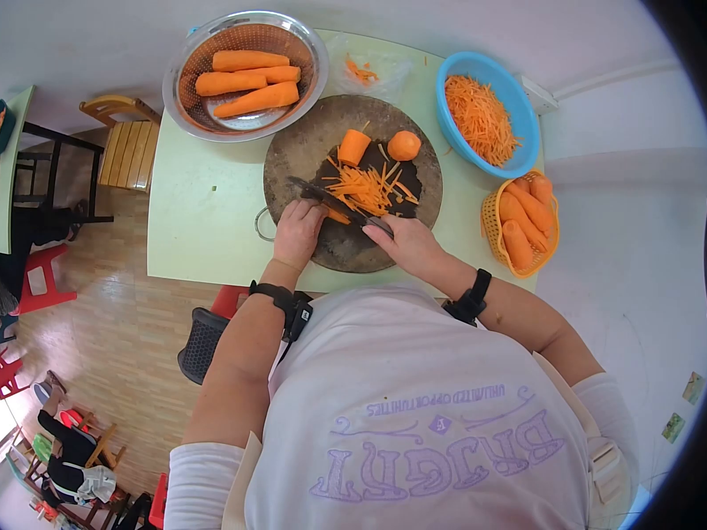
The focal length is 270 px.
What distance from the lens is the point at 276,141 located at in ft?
1.428

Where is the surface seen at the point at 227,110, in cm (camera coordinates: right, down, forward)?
(-22.9, -29.5, 40.9)

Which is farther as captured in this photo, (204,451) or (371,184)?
(371,184)

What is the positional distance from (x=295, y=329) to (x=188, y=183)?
0.350m

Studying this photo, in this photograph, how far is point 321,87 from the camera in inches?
14.87

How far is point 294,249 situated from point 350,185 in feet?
0.494

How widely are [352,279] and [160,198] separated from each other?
0.428 m

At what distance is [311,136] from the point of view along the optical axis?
17.60 inches

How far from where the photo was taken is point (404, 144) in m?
0.431

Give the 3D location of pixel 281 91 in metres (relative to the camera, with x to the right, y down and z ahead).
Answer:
(-0.122, -0.320, 0.412)

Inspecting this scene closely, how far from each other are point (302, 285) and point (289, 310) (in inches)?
3.94

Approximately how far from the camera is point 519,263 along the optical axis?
53.3cm

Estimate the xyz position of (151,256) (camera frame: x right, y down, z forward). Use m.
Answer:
(-0.409, -0.015, 0.441)

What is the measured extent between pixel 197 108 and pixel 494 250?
71.4cm

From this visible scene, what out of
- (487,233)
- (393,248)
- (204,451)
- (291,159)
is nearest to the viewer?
(204,451)

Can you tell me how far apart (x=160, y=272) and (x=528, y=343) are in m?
0.650

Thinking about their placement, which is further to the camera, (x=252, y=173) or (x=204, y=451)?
(x=252, y=173)

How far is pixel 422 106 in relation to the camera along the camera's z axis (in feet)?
1.643

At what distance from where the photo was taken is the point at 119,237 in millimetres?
991

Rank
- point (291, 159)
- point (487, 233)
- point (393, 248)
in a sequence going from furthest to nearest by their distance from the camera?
1. point (487, 233)
2. point (291, 159)
3. point (393, 248)

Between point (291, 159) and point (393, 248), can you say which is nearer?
point (393, 248)

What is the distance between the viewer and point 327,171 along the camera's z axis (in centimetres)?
46.4

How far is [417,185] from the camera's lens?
0.505 m
